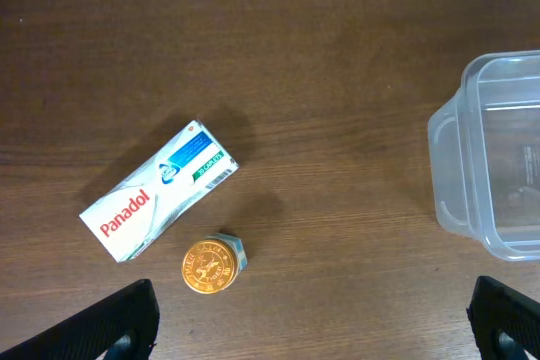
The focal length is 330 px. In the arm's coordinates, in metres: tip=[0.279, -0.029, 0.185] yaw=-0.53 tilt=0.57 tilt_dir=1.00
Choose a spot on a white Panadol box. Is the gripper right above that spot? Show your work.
White Panadol box: pixel (132, 214)
Where the gripper would land: (309, 242)
Offset right in the picture ≈ -0.140 m
Offset up in the picture ≈ 0.023 m
Picture right, in the arm's axes = (cos(yaw), sin(yaw)) = (cos(-0.53), sin(-0.53)) = (0.863, -0.506)
Picture up, in the arm's axes = (-sin(yaw), cos(yaw)) = (0.506, 0.863)
Move = offset right * picture right + offset up * picture up = -0.140 * (0.863, -0.506) + 0.023 * (0.506, 0.863) = (-0.109, 0.091) m
Target = tip + move = (0.279, -0.029) + (-0.109, 0.091) = (0.170, 0.062) m
Length of the move = sqrt((-0.109)^2 + 0.091^2) = 0.142 m
Lined up (within 0.02 m)? 0.142 >= 0.02, so no
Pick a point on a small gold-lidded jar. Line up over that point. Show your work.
Small gold-lidded jar: pixel (214, 261)
Where the gripper would land: (309, 242)
Offset right in the picture ≈ -0.070 m
Offset up in the picture ≈ -0.010 m
Picture right, in the arm's axes = (cos(yaw), sin(yaw)) = (cos(-0.53), sin(-0.53)) = (0.863, -0.506)
Picture up, in the arm's axes = (-sin(yaw), cos(yaw)) = (0.506, 0.863)
Move = offset right * picture right + offset up * picture up = -0.070 * (0.863, -0.506) + (-0.010) * (0.506, 0.863) = (-0.065, 0.027) m
Target = tip + move = (0.279, -0.029) + (-0.065, 0.027) = (0.214, -0.002) m
Length of the move = sqrt((-0.065)^2 + 0.027^2) = 0.070 m
Lined up before moving (within 0.02 m)? 0.070 >= 0.02, so no
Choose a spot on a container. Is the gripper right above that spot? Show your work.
Container: pixel (534, 173)
Where the gripper would land: (309, 242)
Offset right in the picture ≈ 0.211 m
Offset up in the picture ≈ 0.067 m
Picture right, in the arm's axes = (cos(yaw), sin(yaw)) = (cos(-0.53), sin(-0.53)) = (0.863, -0.506)
Picture up, in the arm's axes = (-sin(yaw), cos(yaw)) = (0.506, 0.863)
Move = offset right * picture right + offset up * picture up = 0.211 * (0.863, -0.506) + 0.067 * (0.506, 0.863) = (0.216, -0.049) m
Target = tip + move = (0.279, -0.029) + (0.216, -0.049) = (0.495, -0.078) m
Length of the move = sqrt(0.216^2 + (-0.049)^2) = 0.221 m
Lined up (within 0.02 m)? 0.221 >= 0.02, so no
